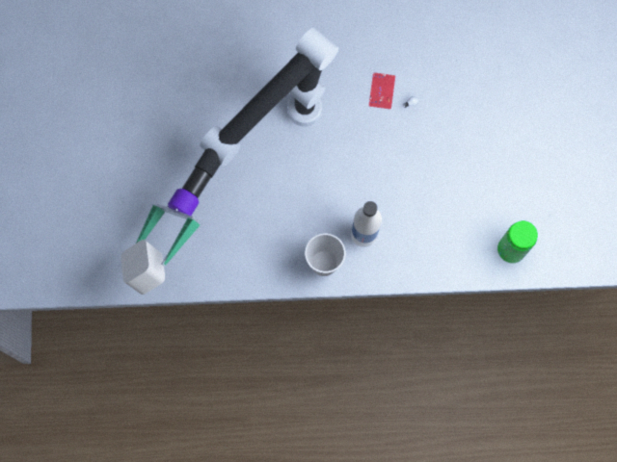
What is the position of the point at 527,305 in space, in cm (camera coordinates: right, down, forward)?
(65.0, 22.1, 341.8)

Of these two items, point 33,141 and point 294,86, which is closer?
point 294,86

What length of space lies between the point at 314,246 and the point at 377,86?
0.431 m

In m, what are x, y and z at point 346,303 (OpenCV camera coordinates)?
(0.113, 0.215, 3.414)

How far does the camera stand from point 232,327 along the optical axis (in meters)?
3.394

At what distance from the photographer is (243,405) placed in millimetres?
3339

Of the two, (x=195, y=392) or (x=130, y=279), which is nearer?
(x=130, y=279)

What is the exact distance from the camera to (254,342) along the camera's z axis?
3.384 m

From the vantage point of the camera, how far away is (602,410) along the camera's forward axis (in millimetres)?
3345

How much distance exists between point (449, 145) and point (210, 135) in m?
0.563

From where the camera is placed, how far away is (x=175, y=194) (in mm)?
2509

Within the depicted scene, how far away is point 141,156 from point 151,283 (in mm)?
354

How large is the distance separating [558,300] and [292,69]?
138.0 cm

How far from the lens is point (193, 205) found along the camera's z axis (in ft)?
8.235

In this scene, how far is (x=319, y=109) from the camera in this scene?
2.663 m

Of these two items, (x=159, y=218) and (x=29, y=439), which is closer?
(x=159, y=218)

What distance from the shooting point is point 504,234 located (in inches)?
100.11
